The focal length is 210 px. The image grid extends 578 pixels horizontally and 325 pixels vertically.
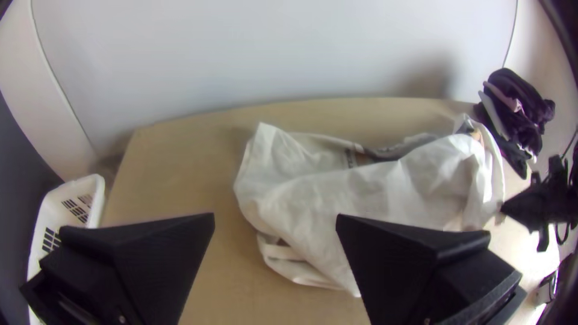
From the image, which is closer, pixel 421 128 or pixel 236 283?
pixel 236 283

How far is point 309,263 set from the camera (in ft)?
0.733

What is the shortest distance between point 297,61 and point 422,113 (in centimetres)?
35.3

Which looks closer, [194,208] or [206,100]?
[194,208]

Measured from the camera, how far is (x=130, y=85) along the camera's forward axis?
1.468 ft

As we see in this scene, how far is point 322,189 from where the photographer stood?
242mm

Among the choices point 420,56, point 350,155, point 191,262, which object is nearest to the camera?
point 191,262

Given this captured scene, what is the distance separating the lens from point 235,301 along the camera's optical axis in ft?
0.713

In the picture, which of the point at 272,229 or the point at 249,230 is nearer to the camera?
the point at 272,229

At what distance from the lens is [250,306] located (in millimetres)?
212

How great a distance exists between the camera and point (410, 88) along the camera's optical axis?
0.573 meters

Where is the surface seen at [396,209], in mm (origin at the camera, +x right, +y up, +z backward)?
(145, -50, -212)

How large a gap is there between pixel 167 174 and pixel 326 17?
496 mm

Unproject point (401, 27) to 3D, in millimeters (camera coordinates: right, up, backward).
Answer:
(361, 394, -405)

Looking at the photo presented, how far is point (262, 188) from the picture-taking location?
10.92 inches

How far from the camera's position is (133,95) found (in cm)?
47.6

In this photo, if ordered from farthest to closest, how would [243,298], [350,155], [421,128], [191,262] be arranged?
[421,128] > [350,155] > [243,298] > [191,262]

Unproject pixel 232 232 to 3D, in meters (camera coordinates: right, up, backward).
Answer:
(-0.059, -0.092, -0.279)

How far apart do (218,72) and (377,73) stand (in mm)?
460

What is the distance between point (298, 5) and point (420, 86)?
0.517m

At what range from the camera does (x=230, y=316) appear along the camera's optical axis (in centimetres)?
20.4

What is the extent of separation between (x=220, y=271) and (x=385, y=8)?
67.1cm

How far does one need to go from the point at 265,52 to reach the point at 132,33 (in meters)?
0.348
